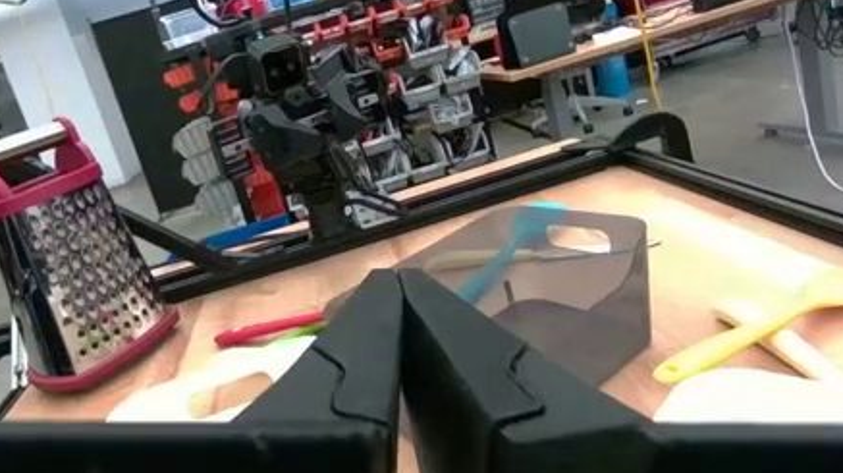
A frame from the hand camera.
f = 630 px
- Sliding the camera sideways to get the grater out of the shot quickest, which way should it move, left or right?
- Right
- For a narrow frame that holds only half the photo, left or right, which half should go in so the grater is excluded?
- Right
